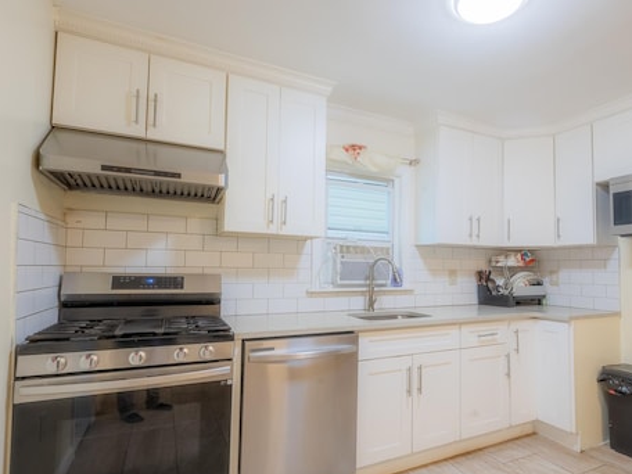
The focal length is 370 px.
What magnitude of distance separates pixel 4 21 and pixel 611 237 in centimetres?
353

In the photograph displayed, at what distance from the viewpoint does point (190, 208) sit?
7.62 ft

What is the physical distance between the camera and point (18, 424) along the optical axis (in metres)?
1.44

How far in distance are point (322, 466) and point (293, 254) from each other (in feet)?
4.21

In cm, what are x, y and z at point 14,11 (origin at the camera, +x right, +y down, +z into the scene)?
(-102, -77, 146)

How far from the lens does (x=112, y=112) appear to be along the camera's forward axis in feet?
6.51

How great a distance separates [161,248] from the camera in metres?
2.26

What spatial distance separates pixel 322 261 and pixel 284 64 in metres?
1.28

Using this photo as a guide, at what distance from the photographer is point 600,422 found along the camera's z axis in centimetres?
231

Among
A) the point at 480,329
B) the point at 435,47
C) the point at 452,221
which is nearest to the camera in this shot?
the point at 435,47

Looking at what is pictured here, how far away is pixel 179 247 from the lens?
230 centimetres

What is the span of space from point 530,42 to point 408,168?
1315 mm

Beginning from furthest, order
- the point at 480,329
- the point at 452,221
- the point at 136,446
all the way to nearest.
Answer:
the point at 452,221
the point at 480,329
the point at 136,446

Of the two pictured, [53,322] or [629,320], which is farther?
[629,320]

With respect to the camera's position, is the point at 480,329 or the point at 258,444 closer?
the point at 258,444

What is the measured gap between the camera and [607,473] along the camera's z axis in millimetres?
1945

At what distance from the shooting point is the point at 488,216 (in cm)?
288

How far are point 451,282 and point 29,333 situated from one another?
2.72 metres

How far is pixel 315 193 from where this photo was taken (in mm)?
2355

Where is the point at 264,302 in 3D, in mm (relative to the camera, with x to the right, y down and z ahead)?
(-319, 436, 2457)

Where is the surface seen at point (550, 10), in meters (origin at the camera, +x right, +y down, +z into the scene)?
(1.06, -1.01, 1.56)

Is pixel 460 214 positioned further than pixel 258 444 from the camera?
Yes

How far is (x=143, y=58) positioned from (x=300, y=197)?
3.47 feet
